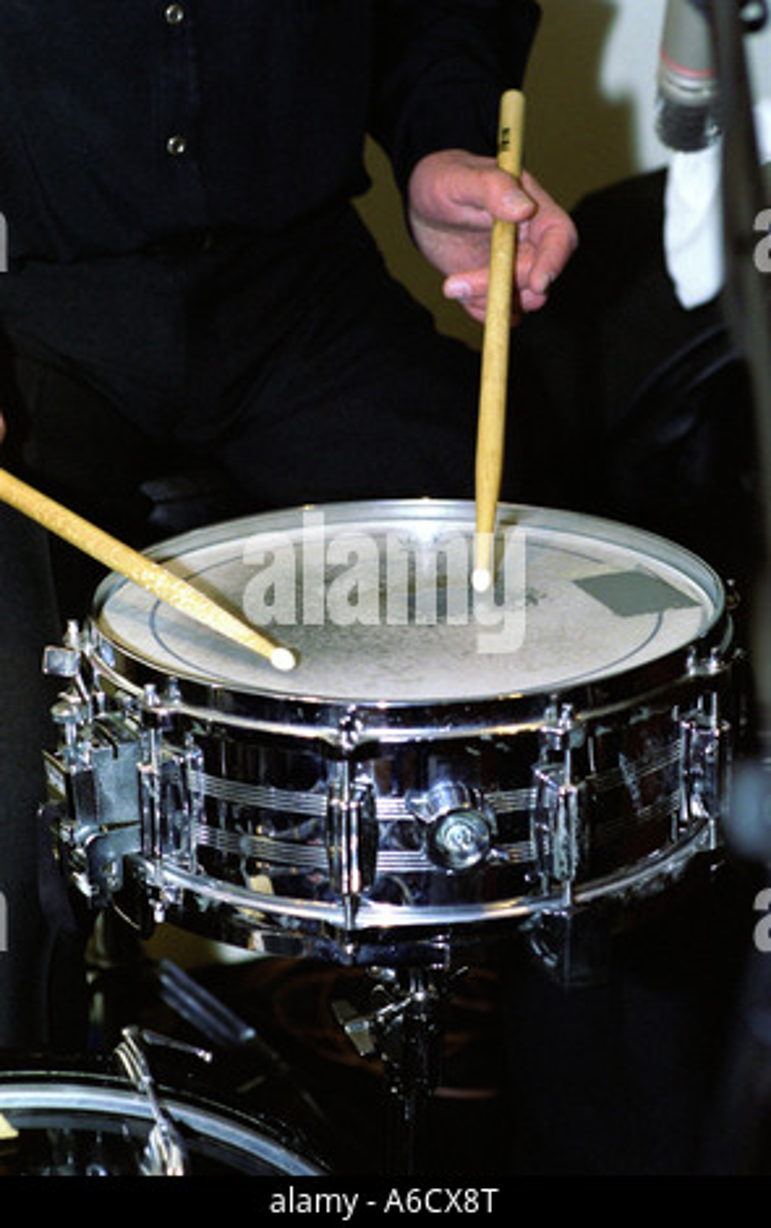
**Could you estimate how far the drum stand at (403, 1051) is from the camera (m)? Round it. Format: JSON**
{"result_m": 1.4}

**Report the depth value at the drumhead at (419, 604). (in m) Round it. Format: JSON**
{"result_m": 1.5}

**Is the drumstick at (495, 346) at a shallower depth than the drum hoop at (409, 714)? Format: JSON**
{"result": false}

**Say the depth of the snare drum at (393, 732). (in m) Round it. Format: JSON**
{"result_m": 1.3}

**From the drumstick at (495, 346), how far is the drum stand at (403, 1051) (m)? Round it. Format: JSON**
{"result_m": 0.4}

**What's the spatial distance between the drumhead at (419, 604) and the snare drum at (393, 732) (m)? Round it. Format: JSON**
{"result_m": 0.2}

